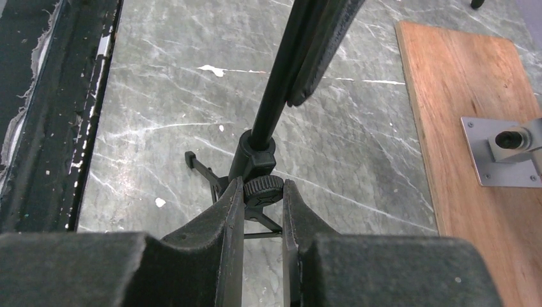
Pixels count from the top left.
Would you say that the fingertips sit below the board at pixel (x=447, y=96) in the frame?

yes

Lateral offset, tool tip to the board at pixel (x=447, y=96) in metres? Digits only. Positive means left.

-0.256

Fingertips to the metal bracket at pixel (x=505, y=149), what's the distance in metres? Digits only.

0.360

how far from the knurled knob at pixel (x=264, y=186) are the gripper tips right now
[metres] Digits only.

0.020

